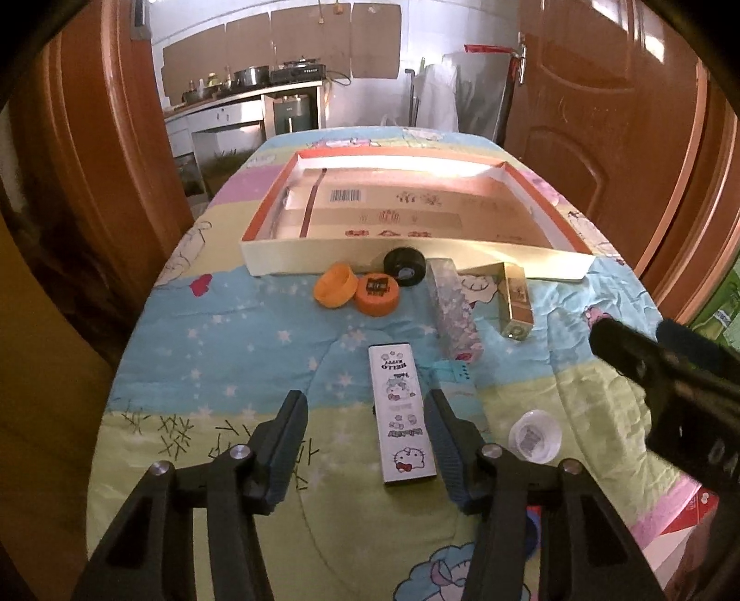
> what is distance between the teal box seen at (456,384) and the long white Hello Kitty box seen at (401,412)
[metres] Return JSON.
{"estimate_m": 0.03}
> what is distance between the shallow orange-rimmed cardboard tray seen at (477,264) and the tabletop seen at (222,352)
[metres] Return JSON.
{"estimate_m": 0.19}
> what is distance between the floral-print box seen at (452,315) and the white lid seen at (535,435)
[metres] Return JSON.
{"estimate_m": 0.09}
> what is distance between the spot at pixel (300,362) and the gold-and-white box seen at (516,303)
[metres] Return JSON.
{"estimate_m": 0.14}
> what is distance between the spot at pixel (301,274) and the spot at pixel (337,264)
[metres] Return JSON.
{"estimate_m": 0.03}
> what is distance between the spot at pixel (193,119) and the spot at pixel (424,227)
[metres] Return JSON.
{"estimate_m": 1.81}
